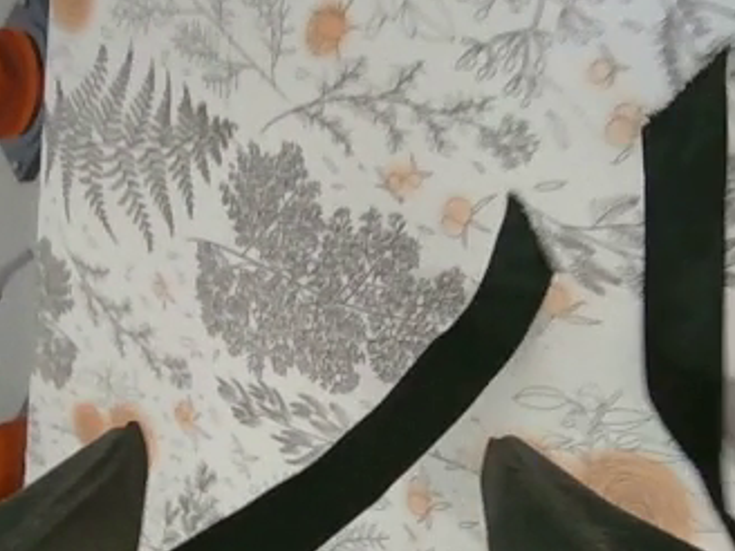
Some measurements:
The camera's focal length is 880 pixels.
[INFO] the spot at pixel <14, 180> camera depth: 0.56 metres
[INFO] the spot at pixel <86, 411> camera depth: 0.50 metres
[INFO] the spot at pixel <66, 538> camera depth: 0.10 metres
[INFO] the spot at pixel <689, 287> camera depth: 0.28 metres
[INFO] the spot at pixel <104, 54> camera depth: 0.45 metres
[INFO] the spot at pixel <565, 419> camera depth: 0.31 metres
